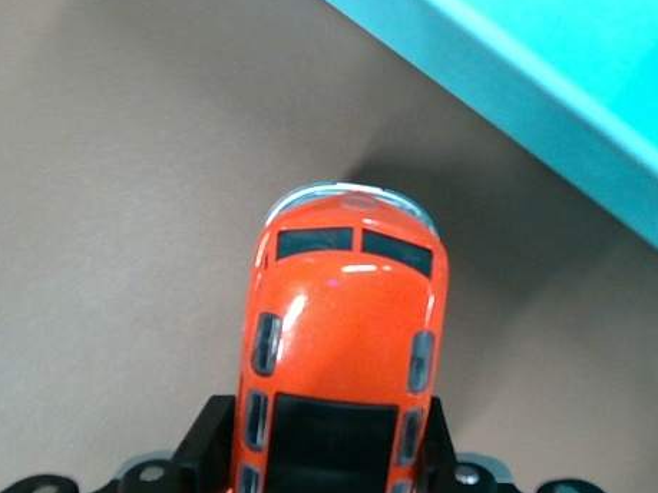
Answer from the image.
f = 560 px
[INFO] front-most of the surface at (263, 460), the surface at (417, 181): surface at (263, 460)
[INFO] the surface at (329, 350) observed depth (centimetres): 12.3
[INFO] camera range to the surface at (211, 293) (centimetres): 21.4
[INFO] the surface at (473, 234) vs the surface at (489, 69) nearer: surface at (489, 69)
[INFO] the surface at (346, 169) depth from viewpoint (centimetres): 20.6
